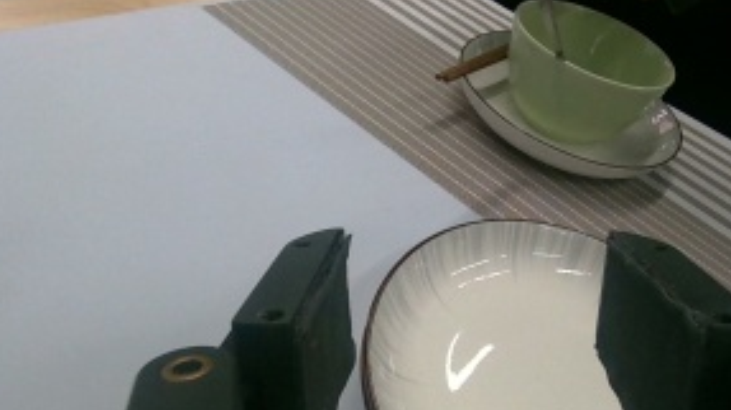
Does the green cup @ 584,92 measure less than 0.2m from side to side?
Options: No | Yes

Yes

